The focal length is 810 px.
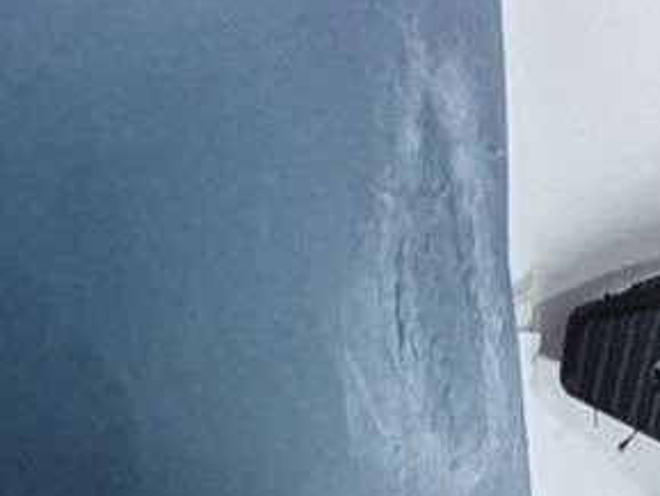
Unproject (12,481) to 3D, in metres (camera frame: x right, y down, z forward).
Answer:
(-0.033, 0.024, 0.078)

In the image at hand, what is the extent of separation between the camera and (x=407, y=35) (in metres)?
0.119

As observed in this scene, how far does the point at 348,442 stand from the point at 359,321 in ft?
0.062

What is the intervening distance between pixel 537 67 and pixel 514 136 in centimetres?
1.4

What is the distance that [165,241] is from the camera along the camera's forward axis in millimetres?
90

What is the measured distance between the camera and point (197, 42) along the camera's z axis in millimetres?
90

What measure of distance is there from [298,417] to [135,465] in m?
0.028

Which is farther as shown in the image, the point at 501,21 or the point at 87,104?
the point at 501,21

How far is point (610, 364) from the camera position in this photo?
127 mm

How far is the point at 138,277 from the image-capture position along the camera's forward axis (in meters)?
0.087

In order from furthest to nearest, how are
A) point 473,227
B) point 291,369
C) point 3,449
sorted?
point 473,227 → point 291,369 → point 3,449

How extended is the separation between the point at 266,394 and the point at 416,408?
3.8 cm

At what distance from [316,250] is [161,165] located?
2.9 cm

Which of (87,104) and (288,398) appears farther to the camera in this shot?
(288,398)

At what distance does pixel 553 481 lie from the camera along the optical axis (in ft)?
0.614

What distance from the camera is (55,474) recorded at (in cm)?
8.2

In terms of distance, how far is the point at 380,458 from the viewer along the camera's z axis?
128 millimetres

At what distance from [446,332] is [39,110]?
0.273 ft

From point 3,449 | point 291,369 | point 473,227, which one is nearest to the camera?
point 3,449

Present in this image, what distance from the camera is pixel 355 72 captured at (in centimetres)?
11.1

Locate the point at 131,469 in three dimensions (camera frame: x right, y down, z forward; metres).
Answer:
(-0.023, 0.026, 0.090)

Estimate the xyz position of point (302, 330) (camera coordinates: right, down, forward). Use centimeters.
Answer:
(-0.4, 1.1, 10.9)

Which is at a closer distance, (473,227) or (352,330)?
(352,330)
